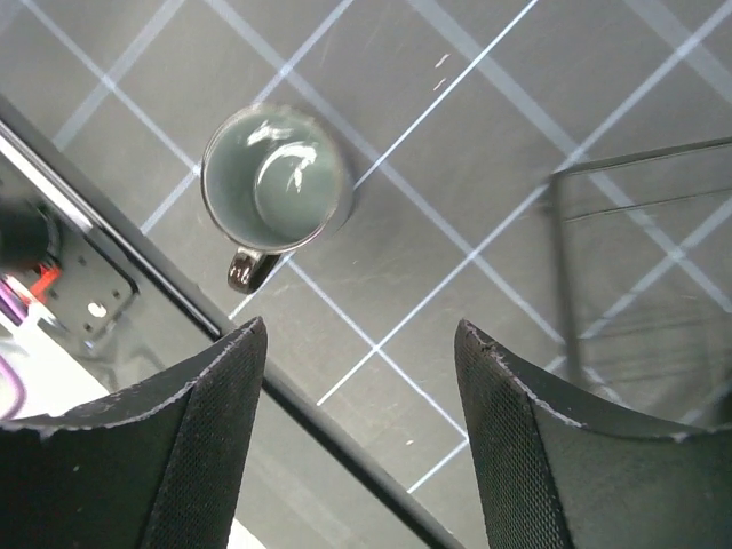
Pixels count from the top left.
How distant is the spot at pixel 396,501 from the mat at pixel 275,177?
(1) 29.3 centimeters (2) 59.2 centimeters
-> (1)
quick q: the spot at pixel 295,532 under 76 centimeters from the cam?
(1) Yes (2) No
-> (1)
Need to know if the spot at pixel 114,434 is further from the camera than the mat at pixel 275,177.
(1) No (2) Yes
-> (1)
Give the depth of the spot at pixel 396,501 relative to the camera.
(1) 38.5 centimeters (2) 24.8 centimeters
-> (1)
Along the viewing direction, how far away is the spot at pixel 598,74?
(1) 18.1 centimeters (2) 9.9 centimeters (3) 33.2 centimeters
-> (3)
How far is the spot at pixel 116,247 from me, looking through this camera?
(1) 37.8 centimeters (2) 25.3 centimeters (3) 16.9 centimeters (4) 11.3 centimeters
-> (1)
